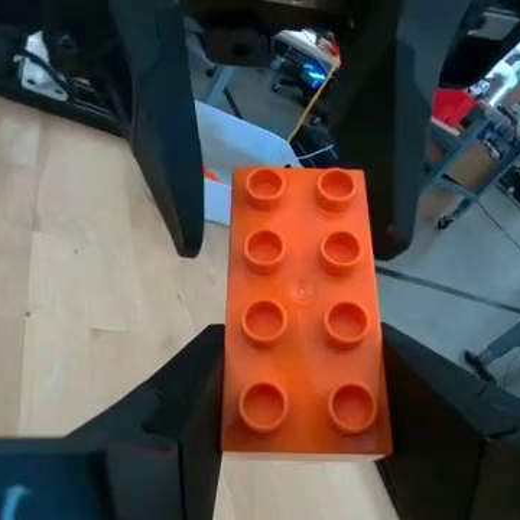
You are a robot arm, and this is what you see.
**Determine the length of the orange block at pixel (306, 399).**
0.064 metres

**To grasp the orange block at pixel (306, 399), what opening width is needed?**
0.031 metres

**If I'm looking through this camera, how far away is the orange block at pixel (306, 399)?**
0.087 metres

